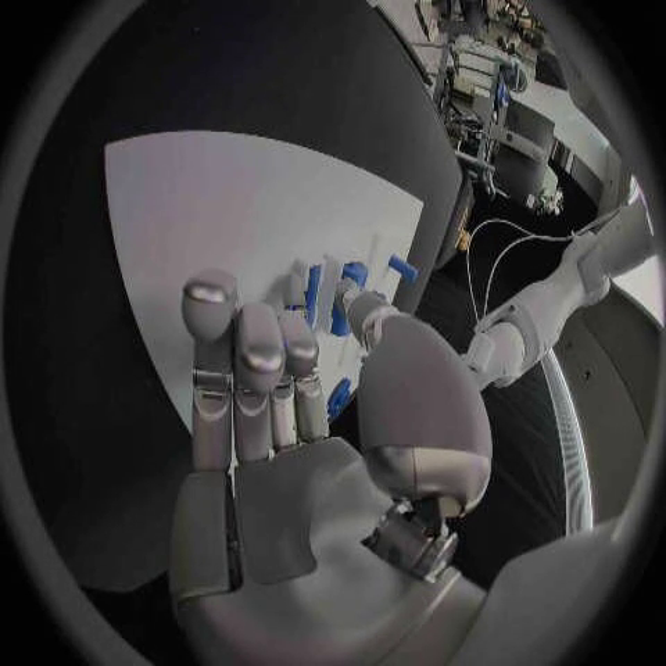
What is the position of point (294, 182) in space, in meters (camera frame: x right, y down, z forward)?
(-0.020, -0.076, 0.103)

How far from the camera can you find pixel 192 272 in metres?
0.086

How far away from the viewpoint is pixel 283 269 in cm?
13.0

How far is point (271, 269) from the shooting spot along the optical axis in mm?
123

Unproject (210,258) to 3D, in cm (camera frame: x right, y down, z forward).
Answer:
(-6.4, -3.2, 8.8)

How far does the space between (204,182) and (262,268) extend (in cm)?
5.8

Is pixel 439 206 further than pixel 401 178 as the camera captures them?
Yes

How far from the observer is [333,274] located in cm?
17.4

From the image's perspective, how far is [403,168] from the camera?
0.180m

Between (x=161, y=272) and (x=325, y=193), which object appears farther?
(x=325, y=193)

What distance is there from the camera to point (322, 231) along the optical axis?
0.140 m

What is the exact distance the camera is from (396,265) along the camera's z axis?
0.242 meters

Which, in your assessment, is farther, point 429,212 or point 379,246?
point 429,212

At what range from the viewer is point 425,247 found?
39.7 centimetres

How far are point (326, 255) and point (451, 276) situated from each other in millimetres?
3214

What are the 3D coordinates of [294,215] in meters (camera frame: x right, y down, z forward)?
(-0.022, -0.063, 0.115)

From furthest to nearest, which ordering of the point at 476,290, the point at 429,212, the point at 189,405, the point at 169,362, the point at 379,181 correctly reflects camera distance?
the point at 476,290
the point at 429,212
the point at 379,181
the point at 189,405
the point at 169,362

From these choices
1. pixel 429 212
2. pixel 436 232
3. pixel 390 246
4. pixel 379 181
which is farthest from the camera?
pixel 436 232

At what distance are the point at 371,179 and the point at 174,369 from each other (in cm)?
20.2

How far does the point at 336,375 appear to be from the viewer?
0.984ft

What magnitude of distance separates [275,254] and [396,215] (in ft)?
0.565

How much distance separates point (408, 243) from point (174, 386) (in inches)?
13.54

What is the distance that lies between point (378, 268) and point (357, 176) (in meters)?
0.113
